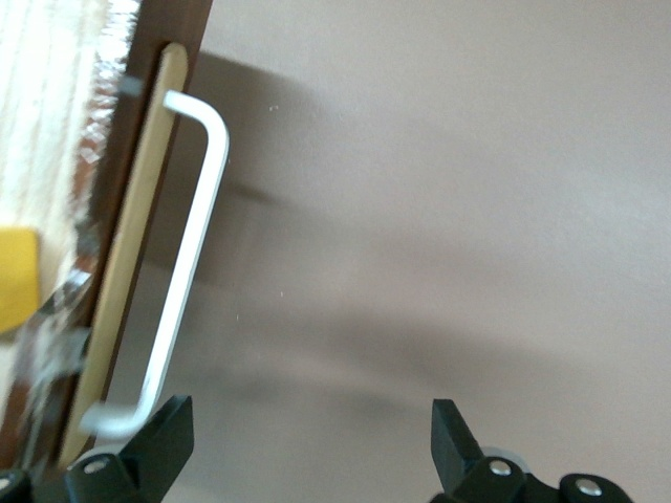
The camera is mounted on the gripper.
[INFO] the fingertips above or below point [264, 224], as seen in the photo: Below.
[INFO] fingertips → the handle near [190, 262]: 9.4 cm.
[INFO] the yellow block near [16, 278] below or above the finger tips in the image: Above.
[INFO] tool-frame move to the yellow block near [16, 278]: Left 15.2 cm; up 4.7 cm; forward 4.3 cm.
